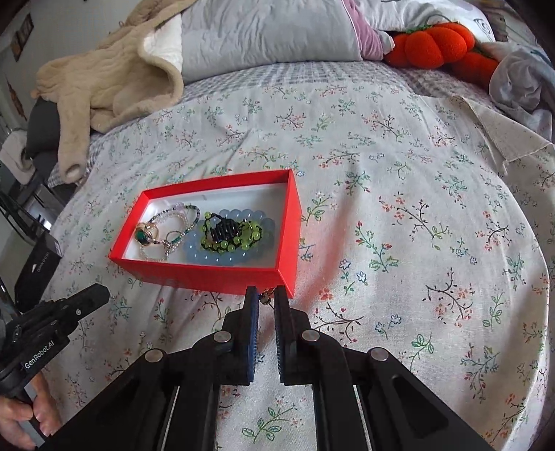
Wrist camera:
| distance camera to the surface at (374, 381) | 5 centimeters. |
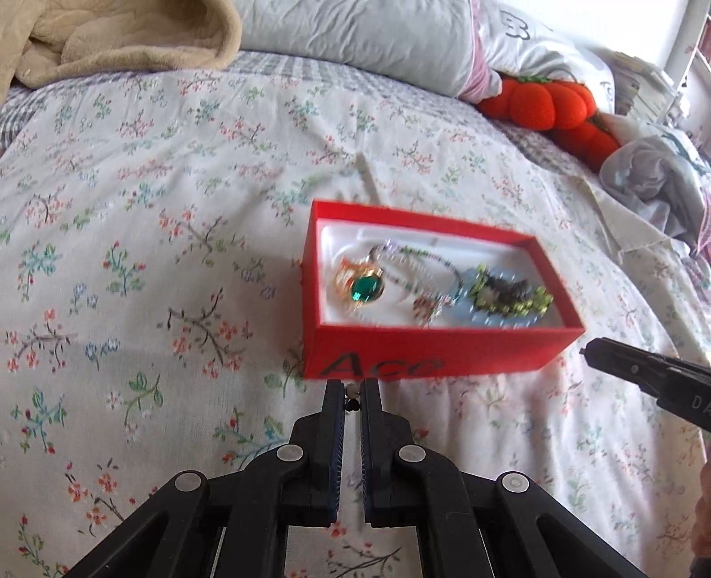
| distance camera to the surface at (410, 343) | 16 centimeters. |
